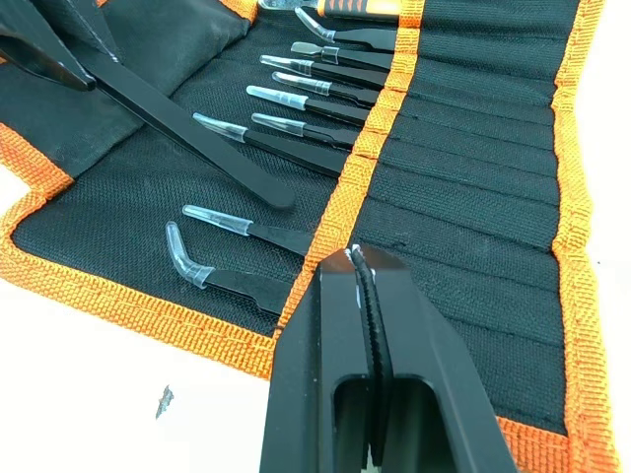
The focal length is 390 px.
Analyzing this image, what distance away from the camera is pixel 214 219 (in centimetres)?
11.8

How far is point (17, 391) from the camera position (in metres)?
0.096

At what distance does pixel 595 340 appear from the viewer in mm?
92

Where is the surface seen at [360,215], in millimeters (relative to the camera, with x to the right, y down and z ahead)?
(14, -5, 120)

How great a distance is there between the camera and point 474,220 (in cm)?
11.6

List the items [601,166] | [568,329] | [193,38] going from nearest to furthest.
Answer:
1. [568,329]
2. [601,166]
3. [193,38]

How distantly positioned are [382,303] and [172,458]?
6.3 cm

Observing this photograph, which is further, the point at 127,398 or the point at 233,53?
the point at 233,53

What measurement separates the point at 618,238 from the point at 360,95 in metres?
0.100

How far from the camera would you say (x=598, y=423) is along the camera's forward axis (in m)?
0.081

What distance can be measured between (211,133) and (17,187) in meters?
0.065

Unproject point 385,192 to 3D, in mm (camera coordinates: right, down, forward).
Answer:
(22, -13, 123)

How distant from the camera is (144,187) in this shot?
12.5cm

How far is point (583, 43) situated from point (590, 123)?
0.128 feet

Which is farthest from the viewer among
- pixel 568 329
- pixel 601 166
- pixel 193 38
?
pixel 193 38

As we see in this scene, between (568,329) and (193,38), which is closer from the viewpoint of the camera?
(568,329)

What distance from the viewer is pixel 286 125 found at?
146mm

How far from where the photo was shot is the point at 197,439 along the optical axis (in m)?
0.089

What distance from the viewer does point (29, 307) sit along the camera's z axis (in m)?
0.104

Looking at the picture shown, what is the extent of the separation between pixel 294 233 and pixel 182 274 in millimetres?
34

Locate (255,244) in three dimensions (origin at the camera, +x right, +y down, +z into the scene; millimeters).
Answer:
(-18, 4, 115)

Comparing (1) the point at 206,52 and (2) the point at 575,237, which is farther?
(1) the point at 206,52

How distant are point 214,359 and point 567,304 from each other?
92mm
